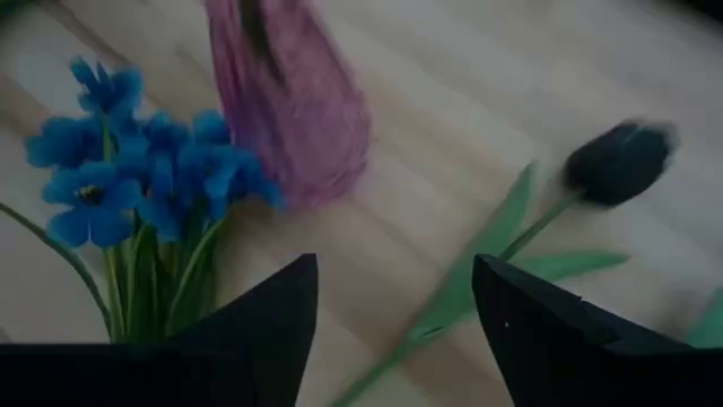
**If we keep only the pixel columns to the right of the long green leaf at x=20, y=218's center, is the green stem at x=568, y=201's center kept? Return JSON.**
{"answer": "yes"}

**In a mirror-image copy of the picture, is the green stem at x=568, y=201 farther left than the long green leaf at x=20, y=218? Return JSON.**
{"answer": "yes"}

